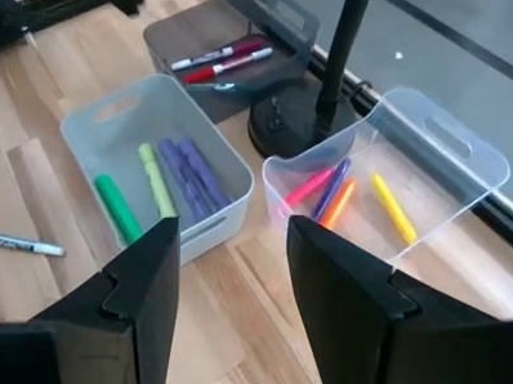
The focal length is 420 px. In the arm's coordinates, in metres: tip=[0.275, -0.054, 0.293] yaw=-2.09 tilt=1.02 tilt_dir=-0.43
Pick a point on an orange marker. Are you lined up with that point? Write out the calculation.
Orange marker: pixel (335, 208)
Spot straight below the gripper: below the picture
Error right in the picture ~ 0.095 m
Error up in the picture ~ 0.177 m
Picture right, in the arm's axes = (cos(yaw), sin(yaw)) = (cos(-2.09), sin(-2.09)) = (-0.496, -0.868)
Picture up, in the arm's axes = (-sin(yaw), cos(yaw)) = (0.868, -0.496)
Move = error right * picture right + error up * picture up = 0.095 * (-0.496, -0.868) + 0.177 * (0.868, -0.496) = (0.107, -0.170) m
New position = tip + move = (0.275, -0.054) + (0.107, -0.170) = (0.382, -0.224) m
Length of the move = sqrt(0.107**2 + (-0.170)**2) = 0.201 m
Lined up (within 0.02 m)? 0.201 >= 0.02, so no
